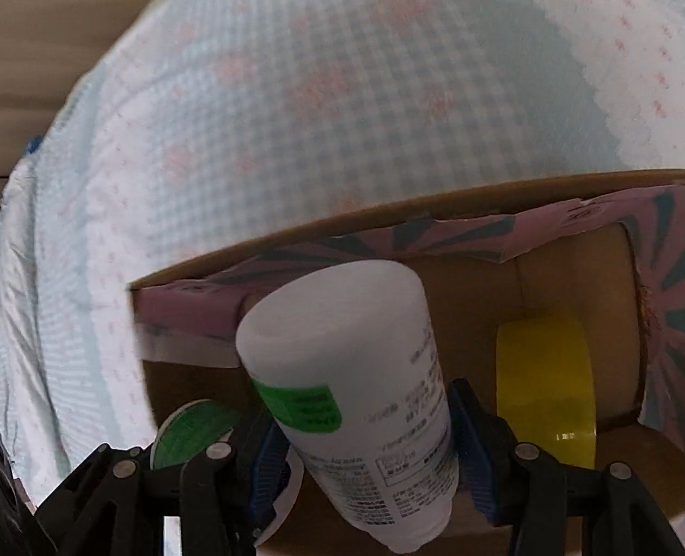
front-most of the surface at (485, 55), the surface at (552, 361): The surface at (552, 361)
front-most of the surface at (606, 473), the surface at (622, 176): The surface at (606, 473)
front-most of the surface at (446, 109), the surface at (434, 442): The surface at (434, 442)
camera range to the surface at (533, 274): 6.6 inches
